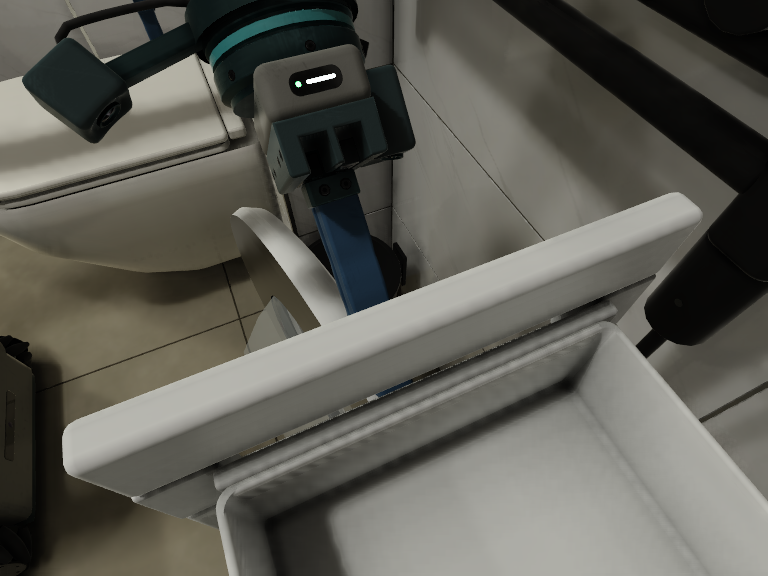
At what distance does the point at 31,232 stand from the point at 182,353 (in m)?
0.402

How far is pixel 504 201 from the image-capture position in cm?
52.0

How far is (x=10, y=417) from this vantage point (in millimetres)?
838

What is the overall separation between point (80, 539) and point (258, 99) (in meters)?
1.002

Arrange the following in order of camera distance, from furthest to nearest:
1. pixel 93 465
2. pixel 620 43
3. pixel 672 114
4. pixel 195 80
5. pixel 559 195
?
pixel 195 80 > pixel 559 195 > pixel 620 43 > pixel 672 114 > pixel 93 465

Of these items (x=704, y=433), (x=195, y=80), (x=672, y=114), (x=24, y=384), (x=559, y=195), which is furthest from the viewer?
(x=24, y=384)

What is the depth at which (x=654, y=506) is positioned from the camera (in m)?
0.177

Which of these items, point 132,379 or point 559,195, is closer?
point 559,195

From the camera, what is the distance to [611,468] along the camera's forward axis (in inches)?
7.31

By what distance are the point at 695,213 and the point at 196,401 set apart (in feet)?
0.551

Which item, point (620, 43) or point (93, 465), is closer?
point (93, 465)

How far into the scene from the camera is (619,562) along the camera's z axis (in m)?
0.167

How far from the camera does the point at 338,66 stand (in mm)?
157

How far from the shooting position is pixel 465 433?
194 mm

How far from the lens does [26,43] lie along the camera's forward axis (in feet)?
3.191

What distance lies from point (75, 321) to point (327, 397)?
1214mm

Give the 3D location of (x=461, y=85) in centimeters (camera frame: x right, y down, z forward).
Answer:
(9.0, -23.6, 51.9)

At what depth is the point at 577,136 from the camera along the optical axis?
37.9cm

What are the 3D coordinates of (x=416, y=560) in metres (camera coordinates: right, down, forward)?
(0.012, 0.103, 0.168)

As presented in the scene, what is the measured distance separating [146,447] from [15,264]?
143.3cm

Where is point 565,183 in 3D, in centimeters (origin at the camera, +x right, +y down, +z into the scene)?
(16.8, -9.7, 41.3)

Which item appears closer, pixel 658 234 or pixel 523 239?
pixel 658 234

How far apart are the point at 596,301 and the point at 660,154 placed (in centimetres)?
20.0
